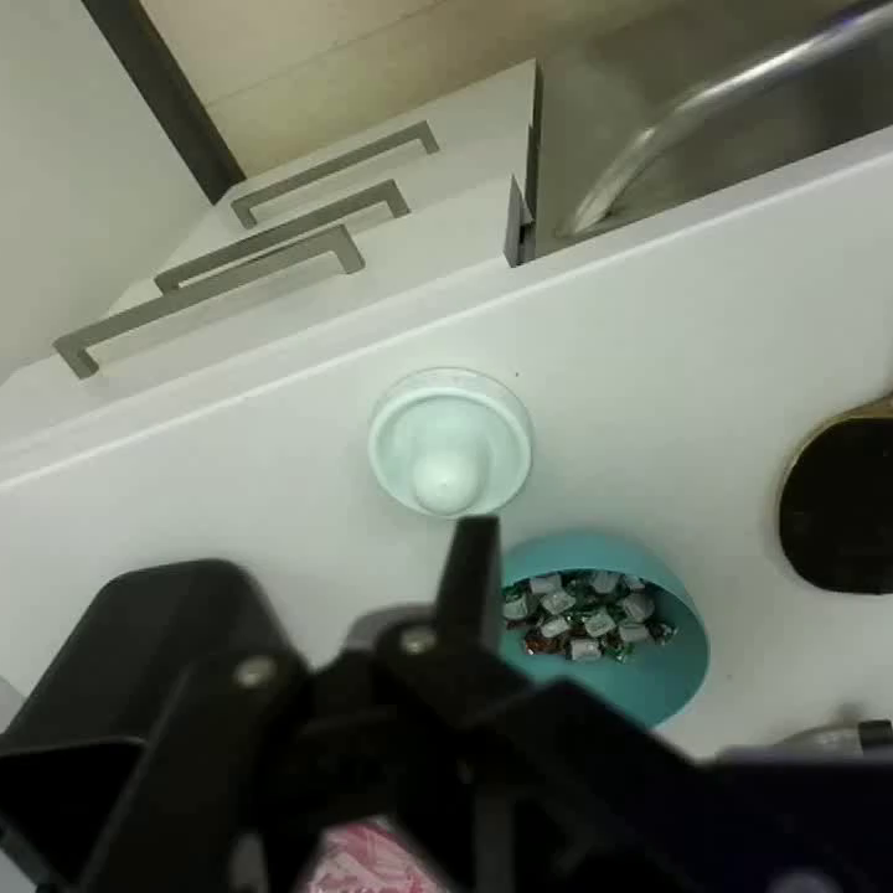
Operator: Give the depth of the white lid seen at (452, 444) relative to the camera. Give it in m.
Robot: 0.534 m
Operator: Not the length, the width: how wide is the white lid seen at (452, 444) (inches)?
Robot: 3.9 in
